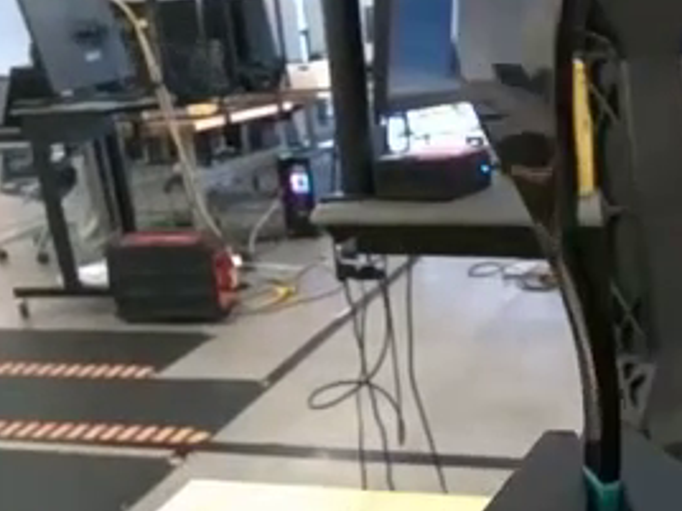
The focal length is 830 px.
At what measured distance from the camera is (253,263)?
431.0 centimetres

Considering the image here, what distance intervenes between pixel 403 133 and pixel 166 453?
180.8 cm

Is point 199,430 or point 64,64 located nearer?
point 199,430

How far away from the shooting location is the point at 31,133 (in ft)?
12.710

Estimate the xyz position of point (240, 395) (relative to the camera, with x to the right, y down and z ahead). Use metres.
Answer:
(-0.327, 0.480, 2.924)

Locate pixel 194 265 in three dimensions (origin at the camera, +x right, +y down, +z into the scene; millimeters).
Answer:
(-582, 50, 3663)

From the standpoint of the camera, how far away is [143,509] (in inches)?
89.81

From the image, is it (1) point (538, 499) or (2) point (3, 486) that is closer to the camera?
(1) point (538, 499)

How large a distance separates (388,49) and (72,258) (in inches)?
135.32

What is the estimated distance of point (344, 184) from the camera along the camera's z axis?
1.070 metres

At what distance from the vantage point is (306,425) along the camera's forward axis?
263.6cm

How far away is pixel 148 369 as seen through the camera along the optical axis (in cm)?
324.9

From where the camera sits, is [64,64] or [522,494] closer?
[522,494]

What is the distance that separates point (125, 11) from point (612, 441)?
13.566 feet

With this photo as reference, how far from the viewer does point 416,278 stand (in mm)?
3965

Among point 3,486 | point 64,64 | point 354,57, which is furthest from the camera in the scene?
point 64,64

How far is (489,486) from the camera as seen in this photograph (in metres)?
2.121

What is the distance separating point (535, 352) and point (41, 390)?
1763 millimetres

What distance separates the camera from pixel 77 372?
10.971 ft

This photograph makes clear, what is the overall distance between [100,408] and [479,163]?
7.382 ft

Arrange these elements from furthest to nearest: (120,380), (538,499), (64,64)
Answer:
1. (64,64)
2. (120,380)
3. (538,499)

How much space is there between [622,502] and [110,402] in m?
3.064

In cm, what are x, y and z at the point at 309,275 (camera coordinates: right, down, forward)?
(-13.5, 10.4, 416.0)
